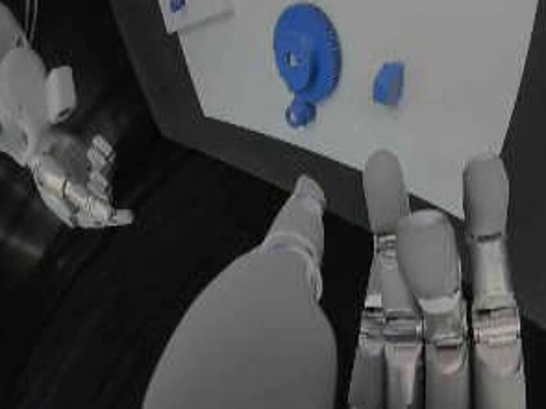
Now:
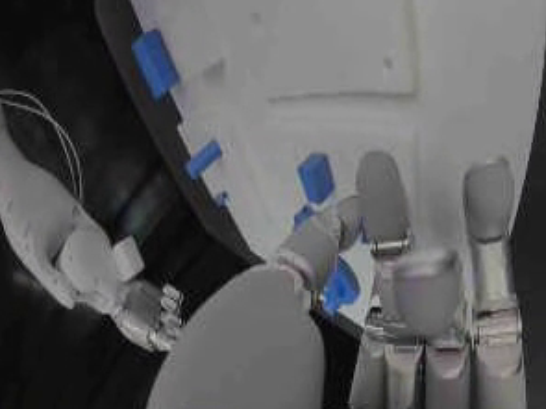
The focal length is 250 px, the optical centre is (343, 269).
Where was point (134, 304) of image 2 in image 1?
[57, 155]
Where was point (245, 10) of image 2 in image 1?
out of view
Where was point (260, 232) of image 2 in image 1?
[216, 60]
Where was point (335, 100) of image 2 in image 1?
out of view
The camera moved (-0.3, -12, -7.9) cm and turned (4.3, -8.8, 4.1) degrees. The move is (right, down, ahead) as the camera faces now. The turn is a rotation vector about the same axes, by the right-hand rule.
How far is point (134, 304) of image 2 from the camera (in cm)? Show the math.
Same point in image 1: (57, 155)
Lens distortion: too large to triangulate
Estimated depth ≈ 31.3 cm
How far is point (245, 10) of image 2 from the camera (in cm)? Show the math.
Same point in image 1: out of view, so can't triangulate
Estimated depth ≈ 11.3 cm
